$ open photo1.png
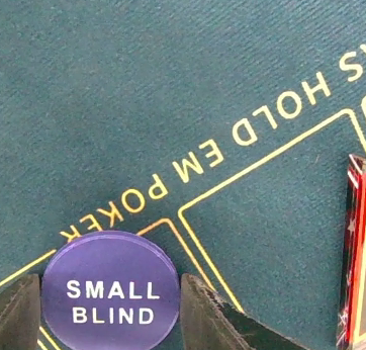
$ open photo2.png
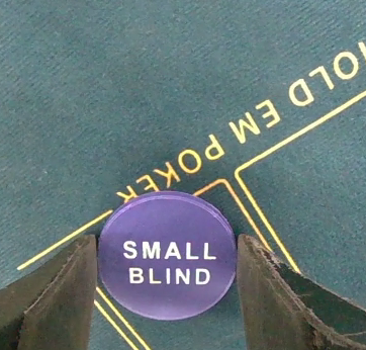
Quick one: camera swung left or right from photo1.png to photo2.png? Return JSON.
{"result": "left"}
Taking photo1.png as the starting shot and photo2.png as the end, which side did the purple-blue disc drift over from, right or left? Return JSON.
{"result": "left"}
